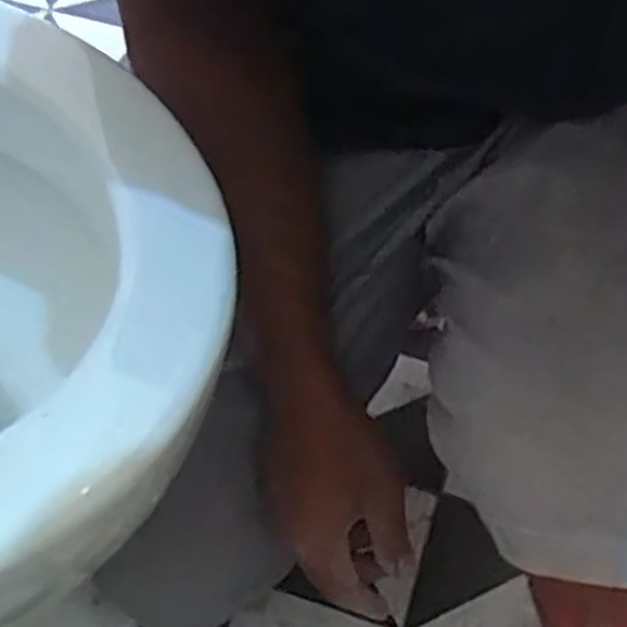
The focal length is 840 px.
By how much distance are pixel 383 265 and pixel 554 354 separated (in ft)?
0.62

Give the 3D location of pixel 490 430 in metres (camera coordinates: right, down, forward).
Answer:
(0.073, 0.048, 0.342)

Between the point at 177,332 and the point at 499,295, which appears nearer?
the point at 177,332

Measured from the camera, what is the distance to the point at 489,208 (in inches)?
17.41

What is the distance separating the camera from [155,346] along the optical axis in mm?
308

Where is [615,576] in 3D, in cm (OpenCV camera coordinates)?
(10.7, 9.3, 29.0)

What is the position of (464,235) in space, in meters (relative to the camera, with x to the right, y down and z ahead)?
(0.079, -0.040, 0.448)

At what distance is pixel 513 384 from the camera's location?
0.34 m

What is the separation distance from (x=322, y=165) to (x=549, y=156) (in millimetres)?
144

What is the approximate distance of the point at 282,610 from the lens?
0.61 m

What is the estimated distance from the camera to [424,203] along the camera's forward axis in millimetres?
503

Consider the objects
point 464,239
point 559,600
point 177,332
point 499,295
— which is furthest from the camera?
point 559,600

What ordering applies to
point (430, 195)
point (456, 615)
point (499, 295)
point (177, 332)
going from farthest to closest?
point (456, 615) > point (430, 195) > point (499, 295) > point (177, 332)

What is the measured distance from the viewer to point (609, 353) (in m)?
0.32

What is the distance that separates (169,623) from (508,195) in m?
0.35

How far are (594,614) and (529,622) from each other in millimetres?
92

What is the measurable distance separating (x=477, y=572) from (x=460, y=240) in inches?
12.33

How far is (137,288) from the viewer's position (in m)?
0.32

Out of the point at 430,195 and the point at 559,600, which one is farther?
the point at 559,600

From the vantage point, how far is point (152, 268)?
0.33m

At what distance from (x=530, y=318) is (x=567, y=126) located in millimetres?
121

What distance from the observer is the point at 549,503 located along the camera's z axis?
309 millimetres

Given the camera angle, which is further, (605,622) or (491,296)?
(605,622)
